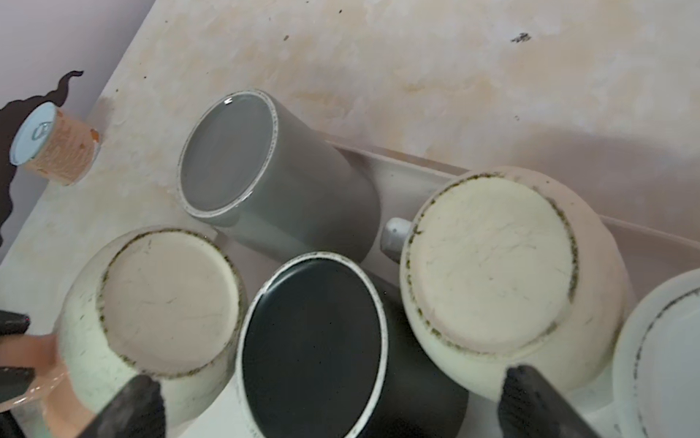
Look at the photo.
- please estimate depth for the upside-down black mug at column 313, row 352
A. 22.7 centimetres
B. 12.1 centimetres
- A
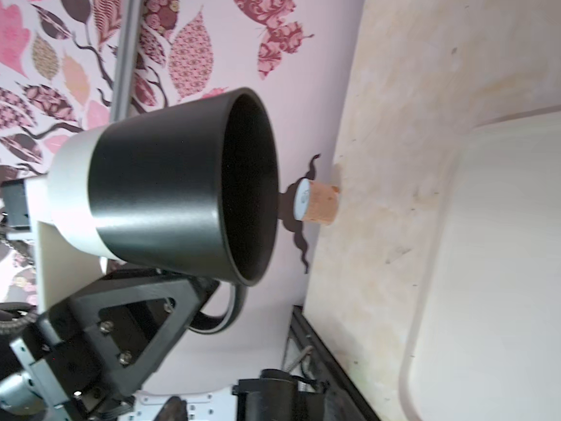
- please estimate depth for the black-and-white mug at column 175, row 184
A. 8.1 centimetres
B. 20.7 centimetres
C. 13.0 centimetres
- C
